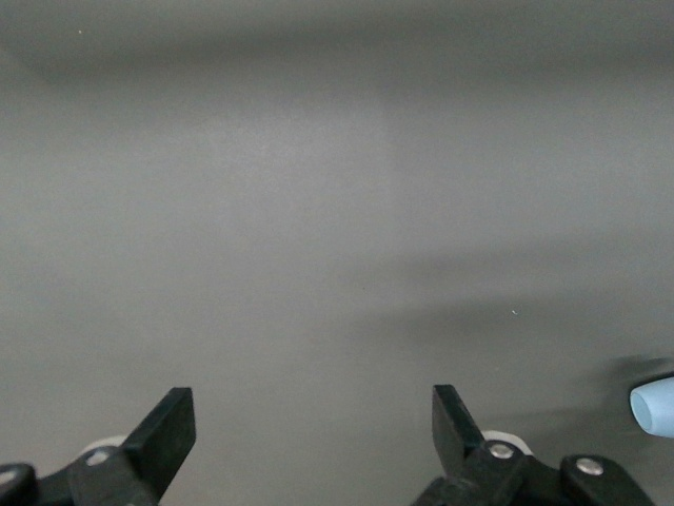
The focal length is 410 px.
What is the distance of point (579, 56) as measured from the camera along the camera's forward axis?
460 millimetres

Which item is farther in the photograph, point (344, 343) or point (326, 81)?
point (344, 343)

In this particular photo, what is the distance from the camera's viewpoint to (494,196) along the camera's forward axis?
0.49 metres

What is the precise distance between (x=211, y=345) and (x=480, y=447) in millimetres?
481

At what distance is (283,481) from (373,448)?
0.14m

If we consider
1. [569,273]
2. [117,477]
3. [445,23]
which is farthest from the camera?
[569,273]

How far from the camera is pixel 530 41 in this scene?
46.0 centimetres

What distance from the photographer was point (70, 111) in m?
0.49

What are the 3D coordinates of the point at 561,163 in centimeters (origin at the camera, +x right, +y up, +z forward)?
(26.3, 11.1, 48.1)

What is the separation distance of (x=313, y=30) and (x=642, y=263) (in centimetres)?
48.5

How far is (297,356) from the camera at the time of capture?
53.5 cm

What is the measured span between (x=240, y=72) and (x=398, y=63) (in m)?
0.18

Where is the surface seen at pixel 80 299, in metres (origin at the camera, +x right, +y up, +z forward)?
(-0.343, -0.056, 0.535)

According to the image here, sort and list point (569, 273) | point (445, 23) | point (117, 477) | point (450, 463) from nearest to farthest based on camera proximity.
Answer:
point (117, 477)
point (450, 463)
point (445, 23)
point (569, 273)

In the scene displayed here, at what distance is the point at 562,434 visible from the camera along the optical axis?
0.54 metres

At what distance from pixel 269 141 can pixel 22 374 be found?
0.47 meters

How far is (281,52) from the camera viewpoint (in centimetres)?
47.4

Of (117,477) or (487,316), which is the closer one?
(117,477)

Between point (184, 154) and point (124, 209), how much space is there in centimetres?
10.6

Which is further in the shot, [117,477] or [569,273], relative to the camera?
[569,273]

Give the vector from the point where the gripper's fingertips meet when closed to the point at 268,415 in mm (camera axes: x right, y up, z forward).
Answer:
(-88, -152, 387)

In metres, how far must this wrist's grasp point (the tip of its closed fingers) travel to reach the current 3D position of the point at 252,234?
0.37

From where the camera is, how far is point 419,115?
0.48 meters

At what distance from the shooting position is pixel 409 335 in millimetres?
523

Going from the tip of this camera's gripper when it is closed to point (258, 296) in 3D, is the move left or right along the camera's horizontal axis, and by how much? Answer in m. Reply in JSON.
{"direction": "left", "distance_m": 0.094}

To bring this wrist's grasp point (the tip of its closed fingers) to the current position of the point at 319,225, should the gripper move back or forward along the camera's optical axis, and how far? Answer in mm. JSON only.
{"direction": "forward", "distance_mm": 340}

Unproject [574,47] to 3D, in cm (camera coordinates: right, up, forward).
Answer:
(26.6, 23.8, 45.9)
